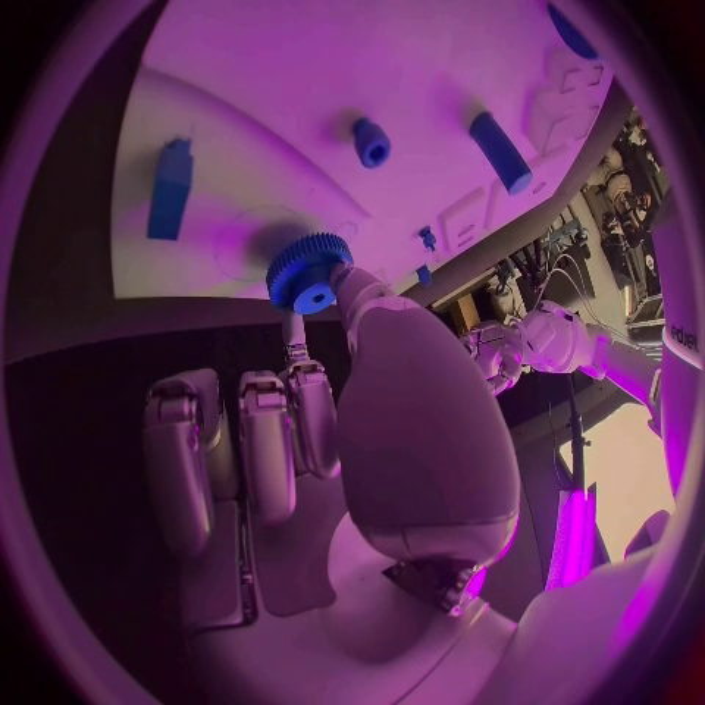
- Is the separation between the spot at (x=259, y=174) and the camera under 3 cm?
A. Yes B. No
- B
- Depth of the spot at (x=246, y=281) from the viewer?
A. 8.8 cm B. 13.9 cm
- B
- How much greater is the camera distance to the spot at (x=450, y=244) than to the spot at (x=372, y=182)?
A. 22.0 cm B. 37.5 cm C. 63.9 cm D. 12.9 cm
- D
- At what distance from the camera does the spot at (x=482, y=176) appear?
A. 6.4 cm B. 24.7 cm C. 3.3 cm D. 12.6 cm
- D
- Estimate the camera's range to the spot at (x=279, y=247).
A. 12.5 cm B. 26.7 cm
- A
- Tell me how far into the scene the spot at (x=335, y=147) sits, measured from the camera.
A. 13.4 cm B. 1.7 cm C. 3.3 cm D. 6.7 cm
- D
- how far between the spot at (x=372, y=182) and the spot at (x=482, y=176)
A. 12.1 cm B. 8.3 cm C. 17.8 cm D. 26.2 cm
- A
